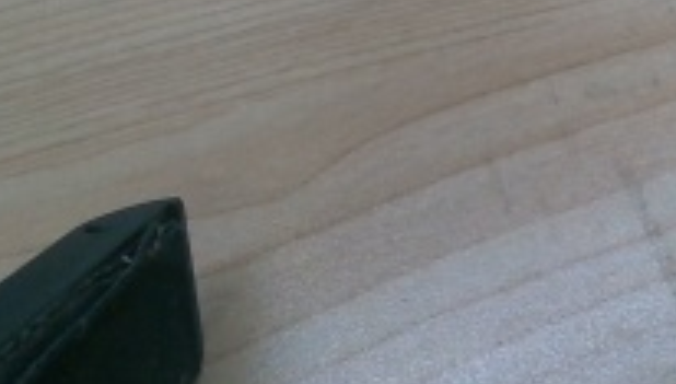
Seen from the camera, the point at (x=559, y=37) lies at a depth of 11.4 cm.
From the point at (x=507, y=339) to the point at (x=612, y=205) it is 2.6 cm.
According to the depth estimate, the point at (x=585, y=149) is 10.4 cm from the camera.
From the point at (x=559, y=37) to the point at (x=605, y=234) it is 3.6 cm.
